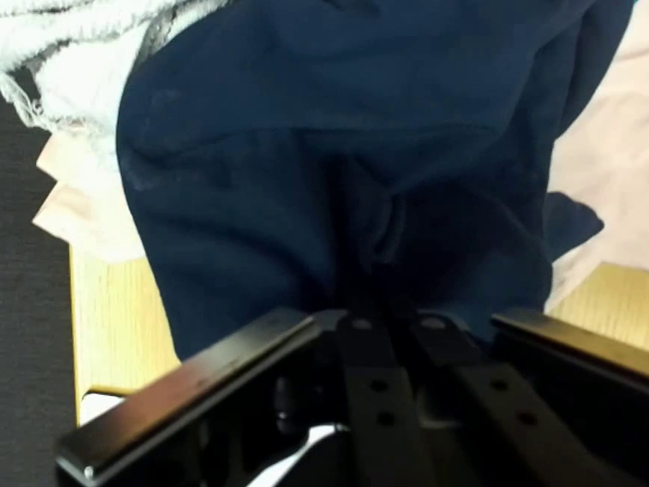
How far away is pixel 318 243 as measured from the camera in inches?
6.08

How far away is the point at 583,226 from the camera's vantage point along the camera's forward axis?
34.3 cm

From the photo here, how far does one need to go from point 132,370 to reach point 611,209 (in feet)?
1.105

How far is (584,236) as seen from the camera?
344mm

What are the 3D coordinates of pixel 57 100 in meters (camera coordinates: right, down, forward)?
(-0.150, -0.081, 0.298)

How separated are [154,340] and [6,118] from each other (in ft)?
3.117

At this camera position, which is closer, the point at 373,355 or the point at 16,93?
the point at 373,355

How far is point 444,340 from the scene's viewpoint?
0.397ft

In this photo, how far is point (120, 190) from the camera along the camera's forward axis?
1.085 feet

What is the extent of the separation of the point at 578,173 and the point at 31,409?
1.328m

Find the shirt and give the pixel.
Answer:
(276,170)

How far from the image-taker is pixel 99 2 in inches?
10.18

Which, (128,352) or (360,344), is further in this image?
(128,352)

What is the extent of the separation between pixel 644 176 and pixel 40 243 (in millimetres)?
1158

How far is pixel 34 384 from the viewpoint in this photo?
4.085ft

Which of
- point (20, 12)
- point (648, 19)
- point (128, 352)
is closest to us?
point (20, 12)

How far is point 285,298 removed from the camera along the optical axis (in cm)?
15.3

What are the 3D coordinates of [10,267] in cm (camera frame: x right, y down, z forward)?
(-70.5, 5.4, 117.5)
